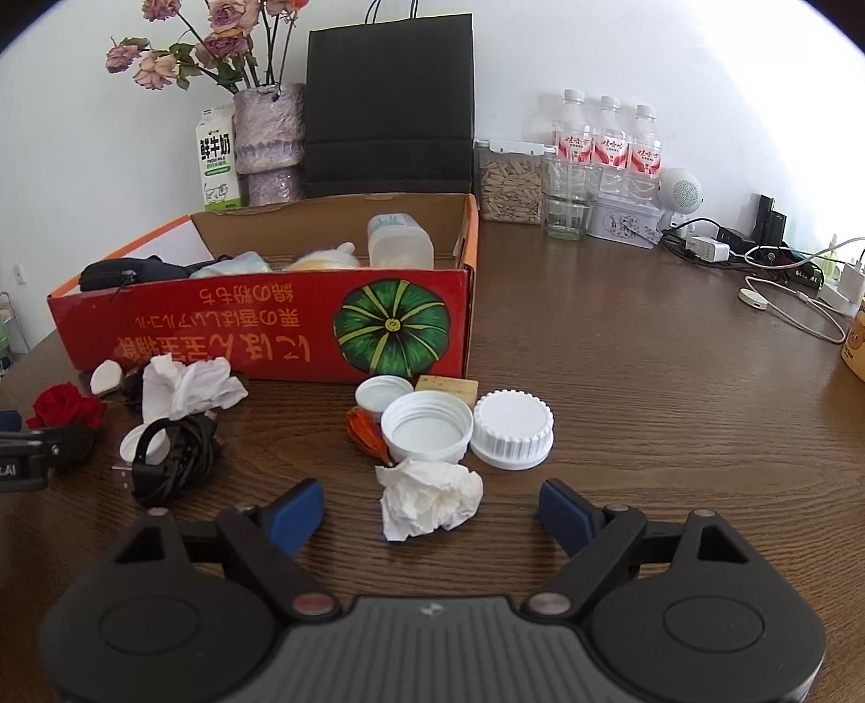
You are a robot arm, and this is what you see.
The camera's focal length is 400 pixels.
Query: If every pixel's x were replaced by width minus x, which side would the milk carton at (214, 133) land on, right or left?
Result: right
Query: Would the milk carton at (214, 133) be left of centre in a horizontally flipped copy of this image?
Result: no
